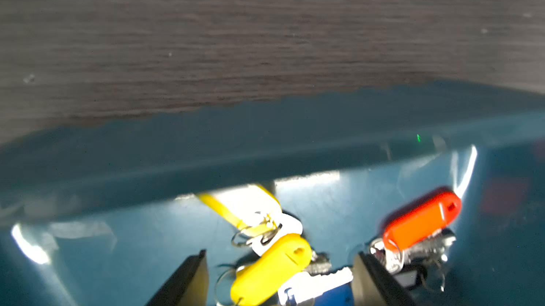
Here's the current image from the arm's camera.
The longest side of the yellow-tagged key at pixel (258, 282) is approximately 48 mm.
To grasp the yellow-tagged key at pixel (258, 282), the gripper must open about 18 mm.
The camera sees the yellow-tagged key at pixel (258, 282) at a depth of 124 mm.
